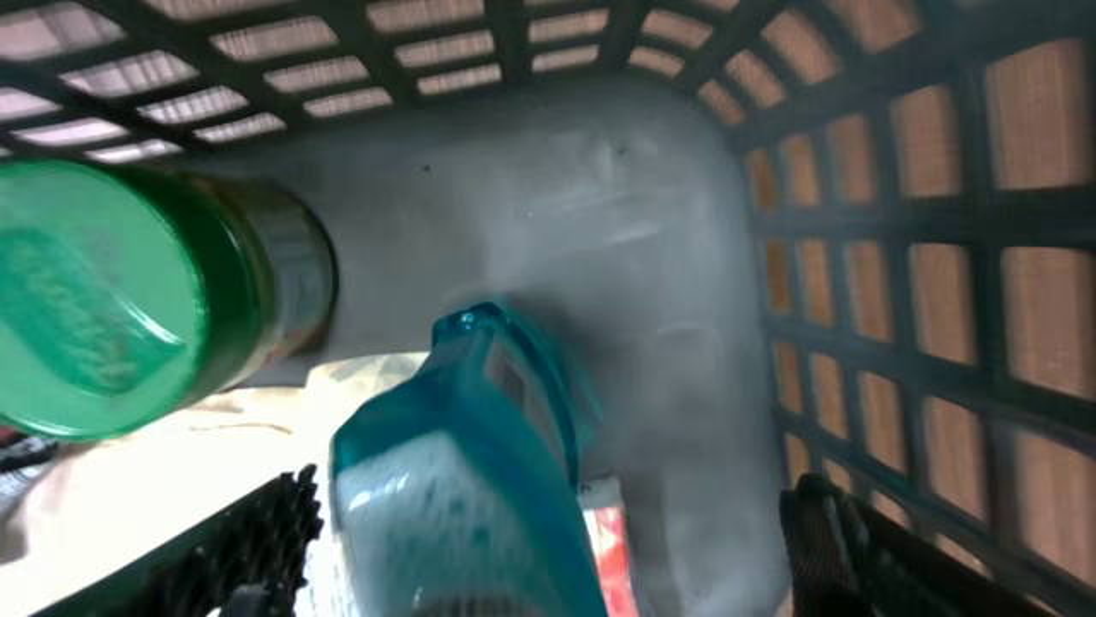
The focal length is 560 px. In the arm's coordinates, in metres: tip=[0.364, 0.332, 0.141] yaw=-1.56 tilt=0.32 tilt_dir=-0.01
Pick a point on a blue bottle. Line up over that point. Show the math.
Blue bottle: pixel (454, 453)
Where the gripper would land: (545, 354)
Offset right in the picture: about -0.013 m
Offset up in the picture: about 0.014 m (as if seen from straight overhead; perspective puts the point's pixel below the landing spot)
Picture right, in the arm's axes = (cos(yaw), sin(yaw)) = (cos(-1.56), sin(-1.56)) = (0.011, -1.000)
Picture up, in the arm's axes = (-sin(yaw), cos(yaw)) = (1.000, 0.011)
Move = offset right * picture right + offset up * picture up = -0.013 * (0.011, -1.000) + 0.014 * (1.000, 0.011) = (0.014, 0.013) m
Target = tip + move = (0.364, 0.332) + (0.014, 0.013) = (0.378, 0.345) m
Length of the move = sqrt(0.014^2 + 0.013^2) = 0.019 m
Lined up before moving (within 0.02 m)? 0.019 < 0.02, so yes
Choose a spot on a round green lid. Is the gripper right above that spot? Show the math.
Round green lid: pixel (108, 307)
Where the gripper would land: (545, 354)
Offset right in the picture: about -0.100 m
Offset up in the picture: about 0.029 m
Picture right, in the arm's axes = (cos(yaw), sin(yaw)) = (cos(-1.56), sin(-1.56)) = (0.011, -1.000)
Picture up, in the arm's axes = (-sin(yaw), cos(yaw)) = (1.000, 0.011)
Move = offset right * picture right + offset up * picture up = -0.100 * (0.011, -1.000) + 0.029 * (1.000, 0.011) = (0.028, 0.100) m
Target = tip + move = (0.364, 0.332) + (0.028, 0.100) = (0.392, 0.432) m
Length of the move = sqrt(0.028^2 + 0.100^2) = 0.104 m
Lined up (within 0.02 m)? 0.104 >= 0.02, so no
